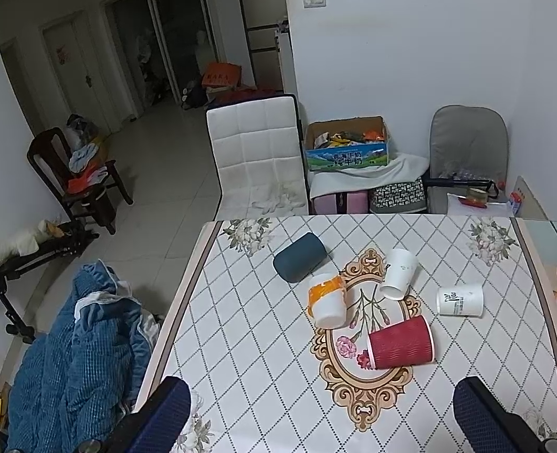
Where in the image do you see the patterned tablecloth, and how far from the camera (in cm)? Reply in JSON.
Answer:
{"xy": [265, 400], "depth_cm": 51.9}

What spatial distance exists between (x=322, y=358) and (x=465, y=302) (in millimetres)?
301

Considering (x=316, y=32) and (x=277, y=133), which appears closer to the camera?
(x=316, y=32)

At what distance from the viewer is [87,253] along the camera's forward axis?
2.25 m

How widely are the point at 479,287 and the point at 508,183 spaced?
1.09 metres

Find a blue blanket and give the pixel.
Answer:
(71,363)

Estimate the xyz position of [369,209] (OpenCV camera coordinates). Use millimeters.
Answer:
(398, -81, 1382)

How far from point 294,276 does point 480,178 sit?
1147 millimetres

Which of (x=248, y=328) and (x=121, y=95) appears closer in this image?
(x=248, y=328)

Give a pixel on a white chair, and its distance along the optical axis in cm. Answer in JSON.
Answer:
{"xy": [258, 158], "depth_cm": 147.0}

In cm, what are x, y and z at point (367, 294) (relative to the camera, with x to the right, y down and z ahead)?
(18.8, 14.1, 65.3)

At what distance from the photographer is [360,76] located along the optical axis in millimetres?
1297

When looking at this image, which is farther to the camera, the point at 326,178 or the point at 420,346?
the point at 326,178

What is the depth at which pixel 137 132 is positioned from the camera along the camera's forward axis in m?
4.06

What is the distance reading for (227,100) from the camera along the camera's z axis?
374.9 centimetres

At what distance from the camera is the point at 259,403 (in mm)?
518

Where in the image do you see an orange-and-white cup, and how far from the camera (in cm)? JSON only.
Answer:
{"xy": [328, 299], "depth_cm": 58.6}

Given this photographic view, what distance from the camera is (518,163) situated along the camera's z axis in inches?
45.67

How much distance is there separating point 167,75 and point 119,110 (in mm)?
891

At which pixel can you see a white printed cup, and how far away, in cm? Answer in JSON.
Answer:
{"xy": [461, 300], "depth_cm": 53.2}

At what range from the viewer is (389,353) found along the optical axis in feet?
1.59

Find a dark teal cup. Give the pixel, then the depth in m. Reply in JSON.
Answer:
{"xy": [300, 257], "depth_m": 0.692}

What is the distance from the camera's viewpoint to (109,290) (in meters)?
1.19
